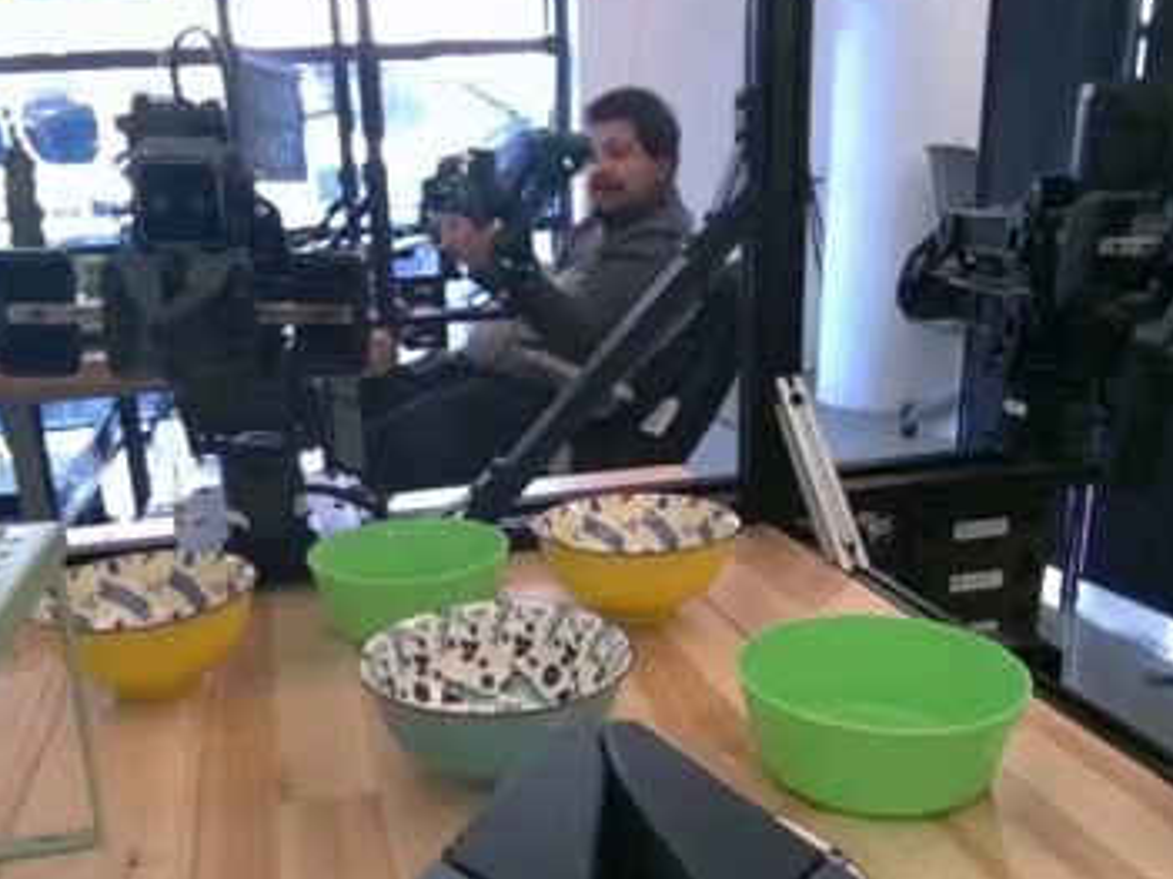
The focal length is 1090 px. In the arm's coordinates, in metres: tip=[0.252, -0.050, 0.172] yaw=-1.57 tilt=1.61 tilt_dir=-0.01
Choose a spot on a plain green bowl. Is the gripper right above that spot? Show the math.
Plain green bowl: at (883, 696)
Where the gripper would land: below the image
Offset right in the image ≈ 0.155 m
Offset up in the image ≈ 0.374 m
Image right, in the arm's axes = (cos(yaw), sin(yaw)) = (cos(-1.57), sin(-1.57)) = (0.001, -1.000)
Image up, in the arm's axes = (-sin(yaw), cos(yaw)) = (1.000, 0.001)
Move = offset right · image right + offset up · image up = 0.155 · (0.001, -1.000) + 0.374 · (1.000, 0.001) = (0.374, -0.155) m
New position = tip + move = (0.252, -0.050) + (0.374, -0.155) = (0.626, -0.205) m
Distance to move = √(0.374² + (-0.155)²) = 0.405 m
Lined up (within 0.02 m)? 0.405 ≥ 0.02, so no
